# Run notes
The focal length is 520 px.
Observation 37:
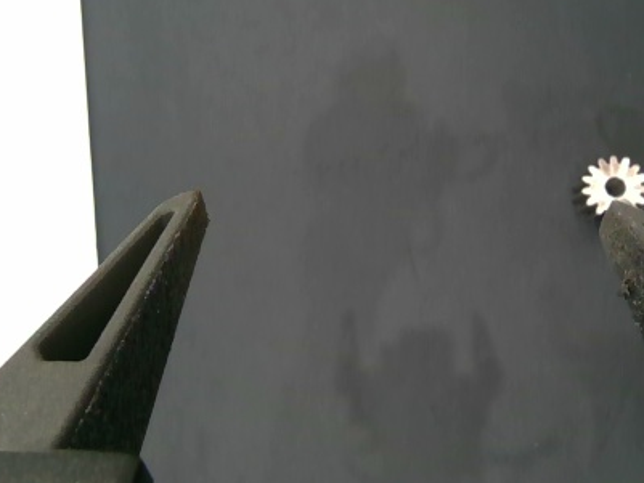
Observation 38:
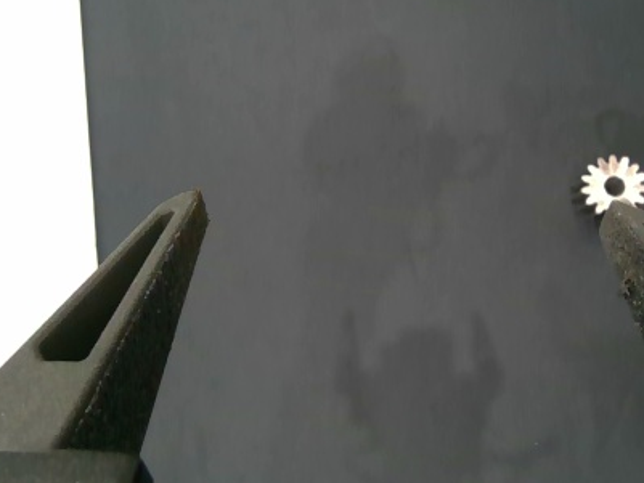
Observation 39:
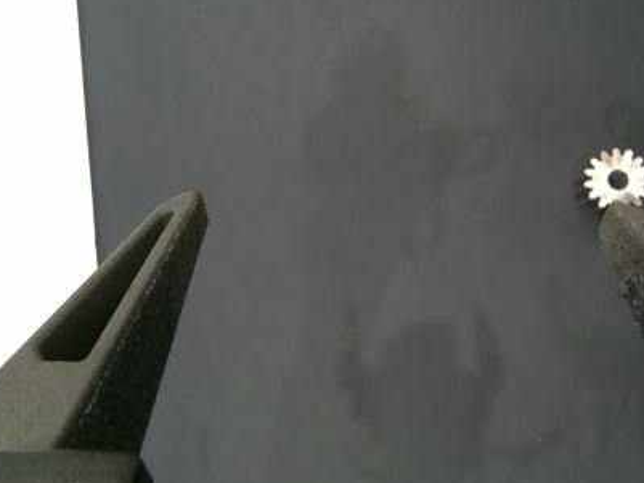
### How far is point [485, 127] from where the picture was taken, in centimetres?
About 43.8 cm.

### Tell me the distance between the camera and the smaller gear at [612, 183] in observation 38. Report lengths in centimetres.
About 39.8 cm.

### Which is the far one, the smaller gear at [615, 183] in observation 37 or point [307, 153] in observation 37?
Point [307, 153] in observation 37.

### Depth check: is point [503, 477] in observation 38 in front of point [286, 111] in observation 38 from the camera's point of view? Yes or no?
Yes.

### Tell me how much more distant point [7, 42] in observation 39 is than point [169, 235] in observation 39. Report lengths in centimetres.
About 43.2 cm.

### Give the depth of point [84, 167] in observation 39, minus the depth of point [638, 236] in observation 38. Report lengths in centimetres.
40.1 cm.

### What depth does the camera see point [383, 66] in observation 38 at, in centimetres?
About 46.8 cm.

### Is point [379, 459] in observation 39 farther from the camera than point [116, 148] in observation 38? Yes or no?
No.

